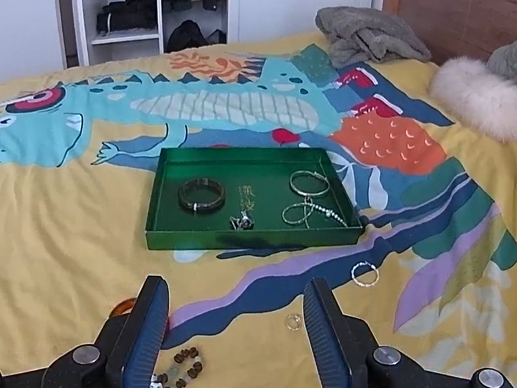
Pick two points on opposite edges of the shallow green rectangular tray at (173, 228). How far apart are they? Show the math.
True size ≈ 31.7 cm
Edges: (151, 199), (348, 197)
Size in pixels = √((348 − 151)² + (199 − 197)²) = 197 px
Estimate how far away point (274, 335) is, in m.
0.390
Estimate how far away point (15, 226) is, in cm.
51.1
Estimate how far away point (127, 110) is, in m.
0.849
